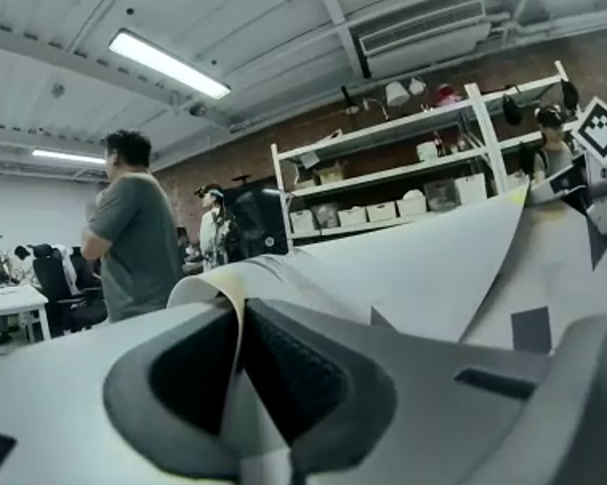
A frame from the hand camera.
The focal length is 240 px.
1. What is the Euclidean distance between the spot at <79, 210> and the spot at <357, 8>? Use m.
5.62
2. what is distance of the spot at <415, 61> to the camera
Use m.
2.07
3. farther from camera: the spot at <79, 210> or the spot at <61, 106>?
spot at <79, 210>
4. Compute the depth of the spot at <357, 8> in camera coordinates. Use m.
1.54
